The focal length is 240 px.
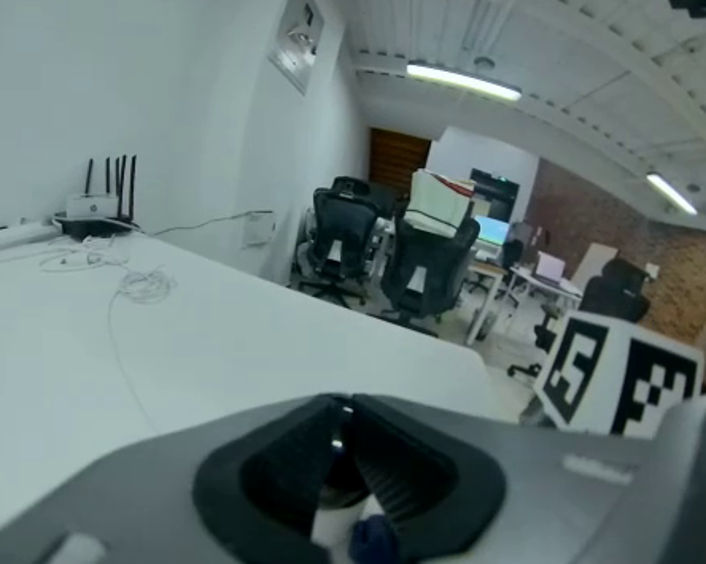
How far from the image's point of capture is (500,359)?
191.3 cm

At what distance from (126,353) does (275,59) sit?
1365mm

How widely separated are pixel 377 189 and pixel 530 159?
13.203ft

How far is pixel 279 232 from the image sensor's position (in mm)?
1599

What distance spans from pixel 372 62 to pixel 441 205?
265.7 cm

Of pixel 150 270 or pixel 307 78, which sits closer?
pixel 150 270

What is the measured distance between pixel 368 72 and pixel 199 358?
12.910ft

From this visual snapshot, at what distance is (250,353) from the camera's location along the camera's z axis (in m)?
0.285

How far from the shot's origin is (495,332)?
2.428 meters

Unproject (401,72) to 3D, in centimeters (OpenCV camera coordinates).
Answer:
(66.0, -262.3, 241.3)

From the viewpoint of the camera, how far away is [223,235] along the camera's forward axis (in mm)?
1074

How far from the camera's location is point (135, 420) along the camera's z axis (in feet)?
0.482

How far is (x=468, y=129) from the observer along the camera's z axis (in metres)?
2.969

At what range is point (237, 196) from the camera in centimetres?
104.1

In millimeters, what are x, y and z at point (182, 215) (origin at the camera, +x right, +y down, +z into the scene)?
(-722, -285, 851)

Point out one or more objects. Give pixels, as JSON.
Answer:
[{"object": "router", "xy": [96, 205]}]

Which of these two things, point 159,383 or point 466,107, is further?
point 466,107

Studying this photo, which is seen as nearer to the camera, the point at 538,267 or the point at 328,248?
the point at 328,248
